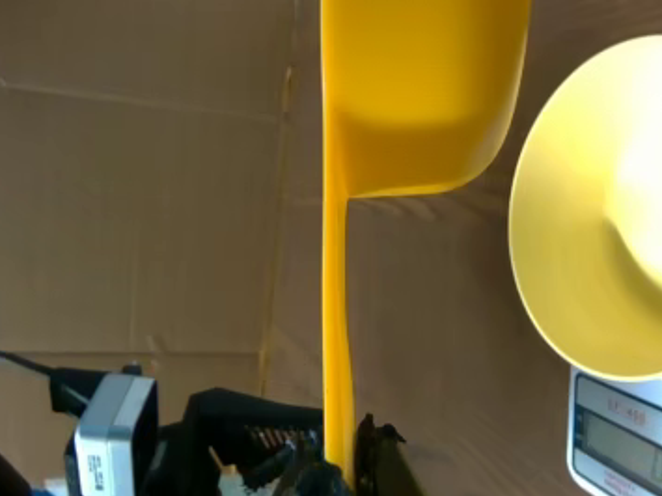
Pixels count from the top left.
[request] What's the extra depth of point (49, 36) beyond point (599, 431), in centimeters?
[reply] 55.7 cm.
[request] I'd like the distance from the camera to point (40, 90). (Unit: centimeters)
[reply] 85.5 cm.
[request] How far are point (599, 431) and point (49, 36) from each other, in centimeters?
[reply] 86.0 cm.
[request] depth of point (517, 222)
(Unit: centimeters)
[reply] 26.6 cm.
